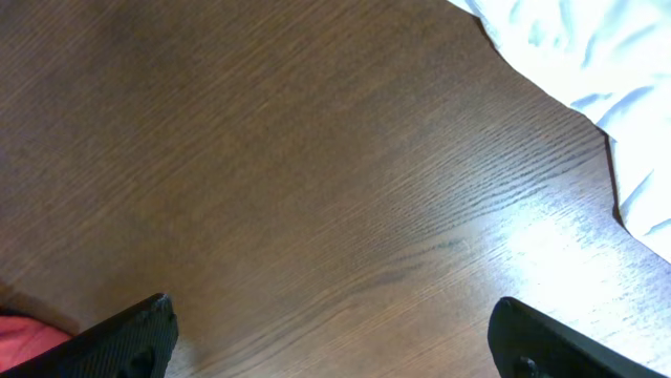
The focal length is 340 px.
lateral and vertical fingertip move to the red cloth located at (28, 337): Left: 25 centimeters / down: 16 centimeters.
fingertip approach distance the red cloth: 13 centimeters.
